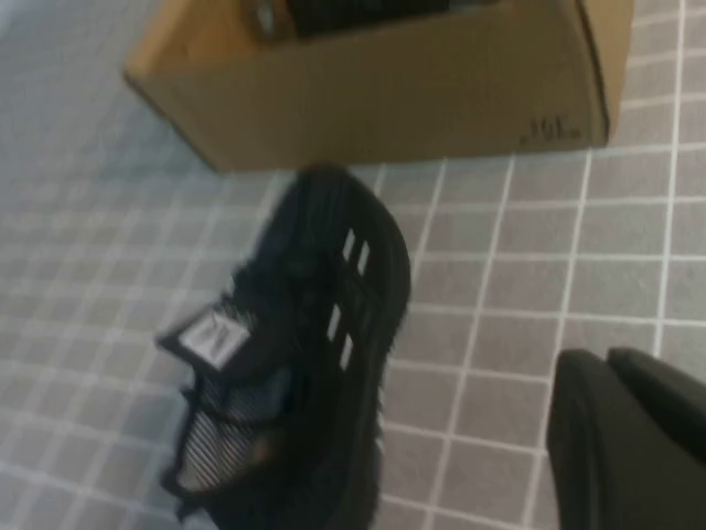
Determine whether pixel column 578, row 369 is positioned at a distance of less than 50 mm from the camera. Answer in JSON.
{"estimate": false}
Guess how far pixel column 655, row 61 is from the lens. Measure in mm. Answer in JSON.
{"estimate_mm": 438}
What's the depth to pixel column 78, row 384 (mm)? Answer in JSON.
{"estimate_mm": 501}
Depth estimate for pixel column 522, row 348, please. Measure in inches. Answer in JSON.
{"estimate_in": 14.5}
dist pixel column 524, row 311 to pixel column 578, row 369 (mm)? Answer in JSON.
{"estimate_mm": 282}
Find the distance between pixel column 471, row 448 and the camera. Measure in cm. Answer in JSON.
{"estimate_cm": 35.0}
